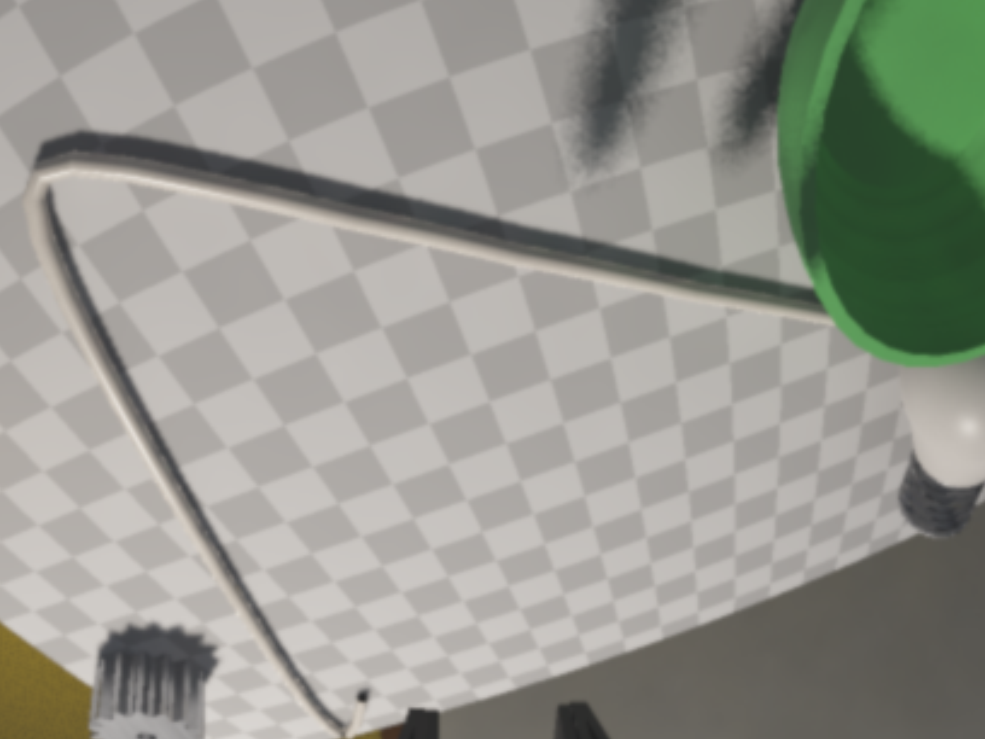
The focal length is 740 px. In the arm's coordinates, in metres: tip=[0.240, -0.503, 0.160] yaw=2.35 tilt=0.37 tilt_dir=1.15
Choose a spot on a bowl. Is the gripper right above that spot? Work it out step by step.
Bowl: pixel (971, 109)
Where the gripper would land: (430, 435)
Offset right in the image ≈ 0.123 m
Offset up in the image ≈ 0.086 m
Image right, in the arm's axes = (cos(yaw), sin(yaw)) = (cos(2.35), sin(2.35)) = (-0.703, 0.711)
Image up, in the arm's axes = (-sin(yaw), cos(yaw)) = (-0.711, -0.703)
Move = offset right * image right + offset up * image up = 0.123 * (-0.703, 0.711) + 0.086 * (-0.711, -0.703) = (-0.148, 0.027) m
New position = tip + move = (0.240, -0.503) + (-0.148, 0.027) = (0.092, -0.476) m
Length of the move = sqrt((-0.148)^2 + 0.027^2) = 0.150 m
Lined up (within 0.02 m)? 0.150 >= 0.02, so no
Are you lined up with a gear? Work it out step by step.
Gear: pixel (148, 706)
Where the gripper would land: (430, 435)
Offset right in the image ≈ -0.092 m
Offset up in the image ≈ -0.082 m
Image right, in the arm's axes = (cos(yaw), sin(yaw)) = (cos(2.35), sin(2.35)) = (-0.703, 0.711)
Image up, in the arm's axes = (-sin(yaw), cos(yaw)) = (-0.711, -0.703)
Move = offset right * image right + offset up * image up = -0.092 * (-0.703, 0.711) + (-0.082) * (-0.711, -0.703) = (0.123, -0.008) m
New position = tip + move = (0.240, -0.503) + (0.123, -0.008) = (0.363, -0.511) m
Length of the move = sqrt(0.123^2 + (-0.008)^2) = 0.123 m
Lined up (within 0.02 m)? 0.123 >= 0.02, so no
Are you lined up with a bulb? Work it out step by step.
Bulb: pixel (971, 426)
Where the gripper would land: (430, 435)
Offset right in the image ≈ 0.125 m
Offset up in the image ≈ 0.020 m
Image right, in the arm's axes = (cos(yaw), sin(yaw)) = (cos(2.35), sin(2.35)) = (-0.703, 0.711)
Image up, in the arm's axes = (-sin(yaw), cos(yaw)) = (-0.711, -0.703)
Move = offset right * image right + offset up * image up = 0.125 * (-0.703, 0.711) + 0.020 * (-0.711, -0.703) = (-0.102, 0.075) m
New position = tip + move = (0.240, -0.503) + (-0.102, 0.075) = (0.138, -0.428) m
Length of the move = sqrt((-0.102)^2 + 0.075^2) = 0.127 m
Lined up (within 0.02 m)? 0.127 >= 0.02, so no
